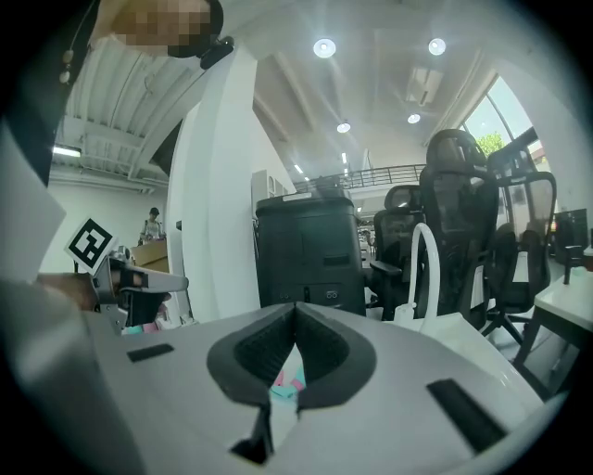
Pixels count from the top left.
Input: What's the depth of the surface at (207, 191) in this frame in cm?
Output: ~42.1 cm.
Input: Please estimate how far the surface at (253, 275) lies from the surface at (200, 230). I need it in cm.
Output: ~29.3 cm.
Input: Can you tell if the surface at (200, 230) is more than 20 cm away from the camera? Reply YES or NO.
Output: YES.
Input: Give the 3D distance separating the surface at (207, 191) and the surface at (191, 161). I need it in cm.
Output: ~21.6 cm.
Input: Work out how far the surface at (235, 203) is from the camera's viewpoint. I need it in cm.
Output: ~53.7 cm.
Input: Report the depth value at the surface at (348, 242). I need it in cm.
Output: ~60.9 cm.
